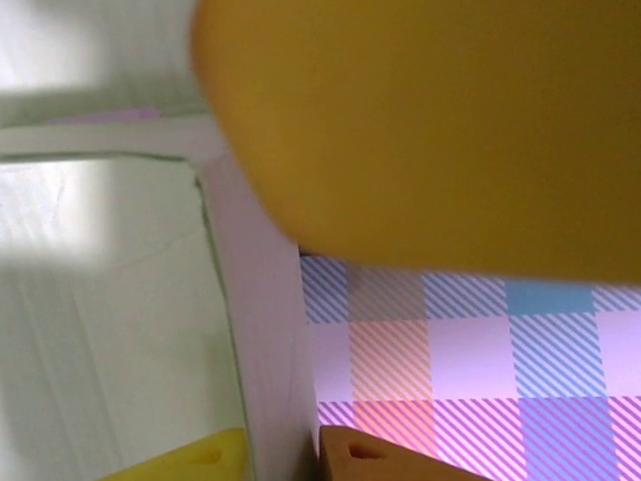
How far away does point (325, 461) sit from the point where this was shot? roughly 7.7 cm
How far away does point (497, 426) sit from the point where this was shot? roughly 54.9 cm
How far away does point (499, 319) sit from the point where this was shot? roughly 57.7 cm
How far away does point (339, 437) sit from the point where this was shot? roughly 8.3 cm
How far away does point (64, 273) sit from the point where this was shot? roughly 9.0 cm
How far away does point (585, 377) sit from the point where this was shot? roughly 55.1 cm
